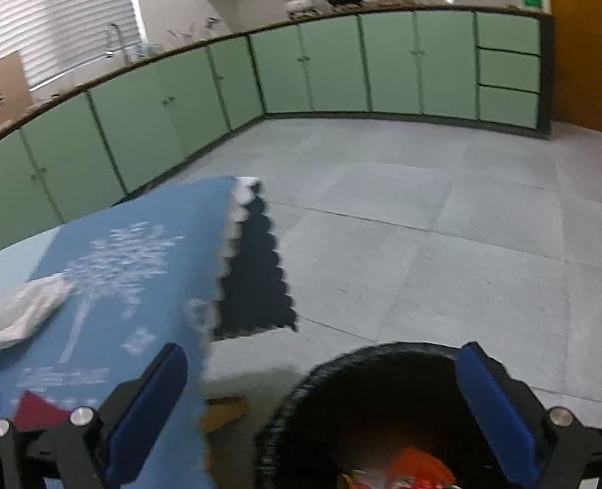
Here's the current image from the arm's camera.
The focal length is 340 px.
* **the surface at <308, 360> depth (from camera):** 790 millimetres.
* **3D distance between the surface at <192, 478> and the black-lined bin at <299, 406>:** 244 millimetres.
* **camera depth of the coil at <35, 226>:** Not found.
